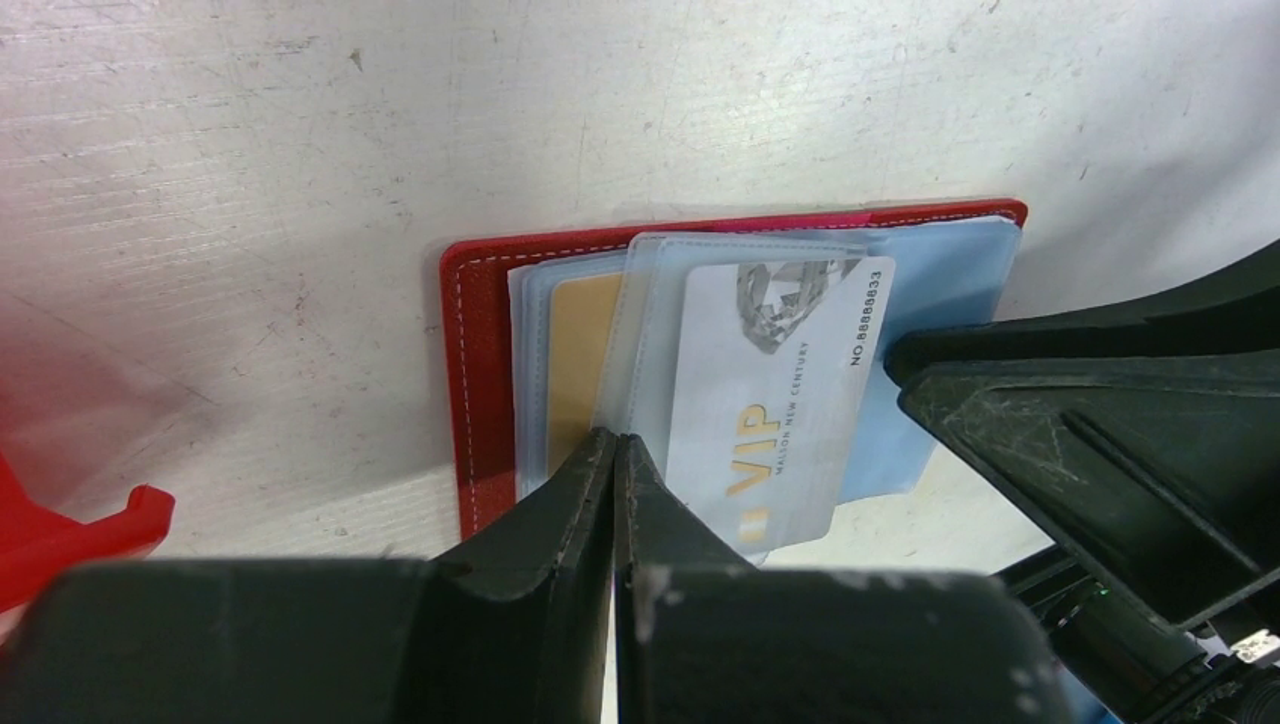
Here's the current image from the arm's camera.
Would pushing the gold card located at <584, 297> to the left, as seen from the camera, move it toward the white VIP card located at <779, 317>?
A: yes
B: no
B
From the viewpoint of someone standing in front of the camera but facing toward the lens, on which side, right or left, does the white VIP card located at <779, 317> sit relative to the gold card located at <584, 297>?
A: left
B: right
A
